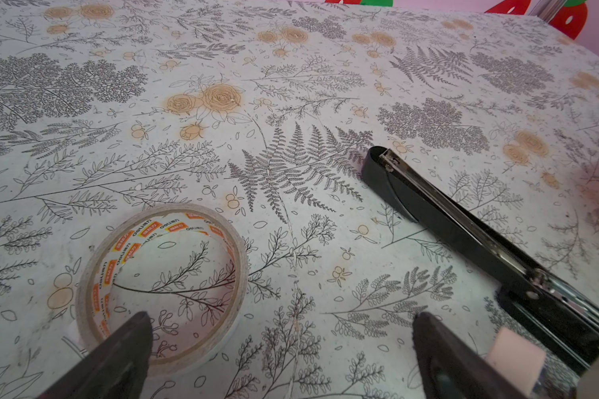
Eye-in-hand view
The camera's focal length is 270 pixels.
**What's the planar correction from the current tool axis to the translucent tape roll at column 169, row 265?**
Left 7.6 centimetres / down 4.6 centimetres

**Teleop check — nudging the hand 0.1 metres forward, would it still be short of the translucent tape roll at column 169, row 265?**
Nope

